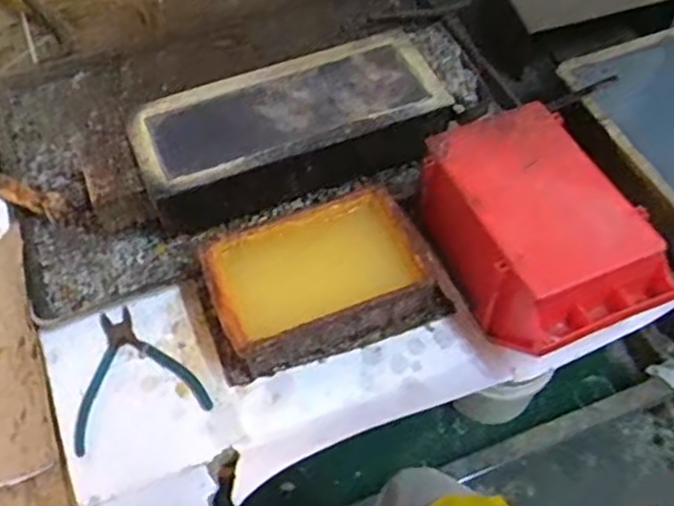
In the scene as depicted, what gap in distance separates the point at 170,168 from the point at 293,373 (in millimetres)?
253

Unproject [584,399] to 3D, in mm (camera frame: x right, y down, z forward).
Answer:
(554, 327, 1553)

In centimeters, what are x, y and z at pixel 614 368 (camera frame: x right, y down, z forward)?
(64.0, 26.8, 160.4)

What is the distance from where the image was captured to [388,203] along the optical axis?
724 mm

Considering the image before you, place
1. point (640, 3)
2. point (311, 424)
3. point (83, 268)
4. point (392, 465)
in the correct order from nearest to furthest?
point (311, 424), point (83, 268), point (640, 3), point (392, 465)

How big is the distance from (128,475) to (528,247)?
41.1cm

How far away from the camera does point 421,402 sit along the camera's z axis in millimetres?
650

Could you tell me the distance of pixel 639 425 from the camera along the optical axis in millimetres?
1532

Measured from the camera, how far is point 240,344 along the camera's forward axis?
62.7 centimetres

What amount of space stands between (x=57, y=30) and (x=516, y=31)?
0.65 meters

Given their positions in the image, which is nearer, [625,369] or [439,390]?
[439,390]

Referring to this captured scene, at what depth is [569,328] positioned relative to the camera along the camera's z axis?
63.3 cm

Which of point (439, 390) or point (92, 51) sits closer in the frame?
point (439, 390)

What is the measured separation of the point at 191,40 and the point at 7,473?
62.5cm

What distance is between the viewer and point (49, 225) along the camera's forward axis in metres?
0.79

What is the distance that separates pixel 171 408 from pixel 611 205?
44.9 centimetres

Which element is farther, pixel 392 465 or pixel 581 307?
pixel 392 465

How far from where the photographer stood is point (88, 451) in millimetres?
637

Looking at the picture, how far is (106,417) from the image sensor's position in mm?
658

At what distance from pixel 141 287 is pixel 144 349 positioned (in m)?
0.08

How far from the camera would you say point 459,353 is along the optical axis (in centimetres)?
68.0

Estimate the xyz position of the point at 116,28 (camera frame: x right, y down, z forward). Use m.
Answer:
(-0.325, -0.332, 1.027)

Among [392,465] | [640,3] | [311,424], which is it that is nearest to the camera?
[311,424]
